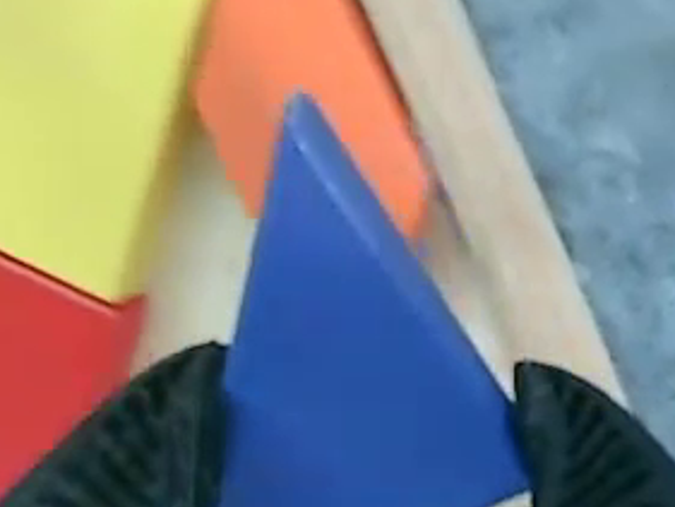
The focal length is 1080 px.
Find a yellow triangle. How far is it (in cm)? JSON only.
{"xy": [13, 106], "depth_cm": 15.3}
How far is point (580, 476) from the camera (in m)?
0.10
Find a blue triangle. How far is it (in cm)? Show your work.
Location: (371, 419)
Opposite edges: (229, 362), (511, 424)
Apparent size = √((511 − 229)² + (424 − 362)²) = 289 px
Physical size ≈ 3.1 cm
Distance from the camera = focal length × physical size / apparent size = 1080 × 3.1 / 289 = 11.6 cm
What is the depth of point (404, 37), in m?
0.14
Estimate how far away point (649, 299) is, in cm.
14.4
